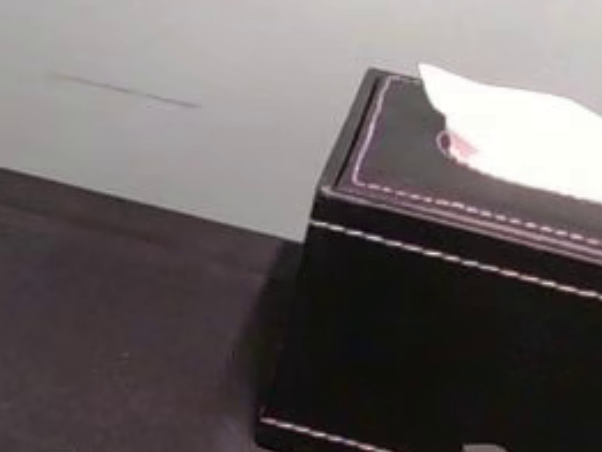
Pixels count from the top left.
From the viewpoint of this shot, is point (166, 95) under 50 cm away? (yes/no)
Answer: No.
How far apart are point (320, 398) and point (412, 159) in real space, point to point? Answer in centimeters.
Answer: 8
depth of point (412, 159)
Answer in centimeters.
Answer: 28
